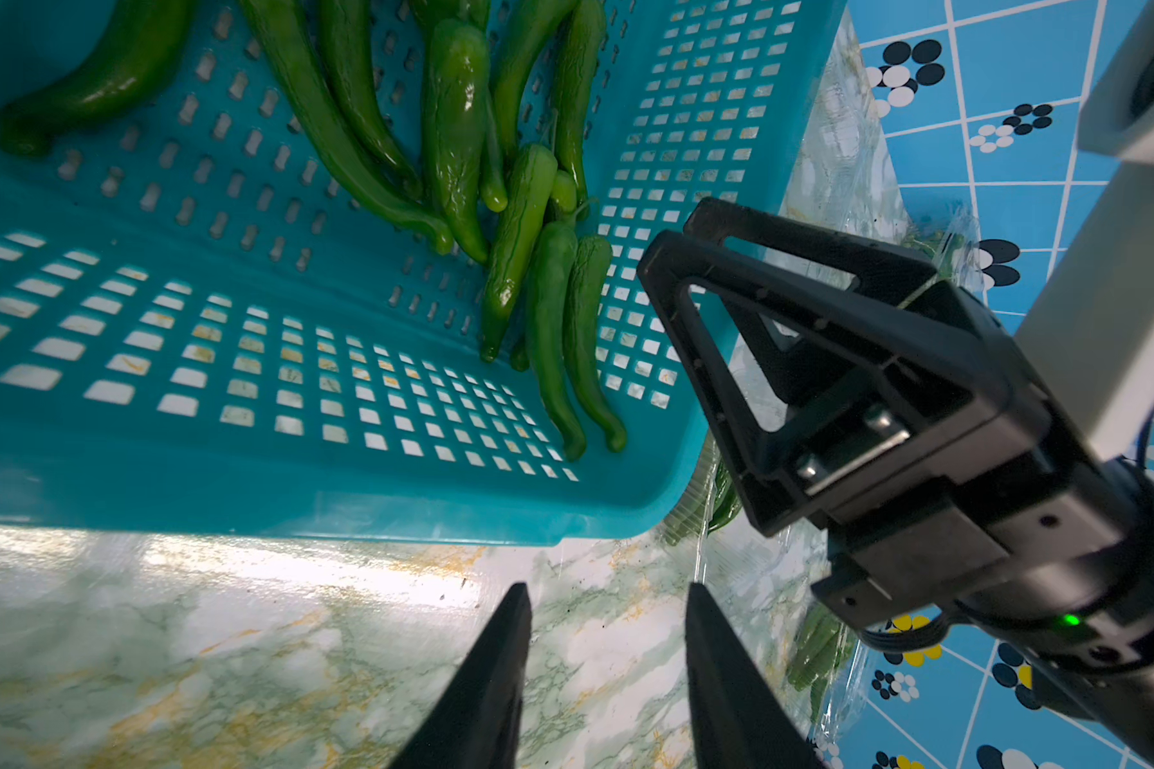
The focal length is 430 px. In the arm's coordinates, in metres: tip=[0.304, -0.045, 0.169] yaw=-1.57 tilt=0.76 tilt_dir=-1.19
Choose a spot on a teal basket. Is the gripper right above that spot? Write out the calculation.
Teal basket: at (225, 371)
Going straight down, the gripper lands at: (473, 500)
Gap right in the image: about -0.055 m
Gap up in the image: about 0.043 m
Image right, in the arm's axes = (cos(yaw), sin(yaw)) = (cos(-1.57), sin(-1.57)) = (0.001, -1.000)
Image up, in the arm's axes = (-sin(yaw), cos(yaw)) = (1.000, 0.001)
Move = gap right * image right + gap up * image up = -0.055 * (0.001, -1.000) + 0.043 * (1.000, 0.001) = (0.043, 0.055) m
Target = tip + move = (0.304, -0.045) + (0.043, 0.055) = (0.347, 0.010) m
Length of the move = sqrt(0.043^2 + 0.055^2) = 0.070 m
Lined up (within 0.02 m)? 0.070 >= 0.02, so no
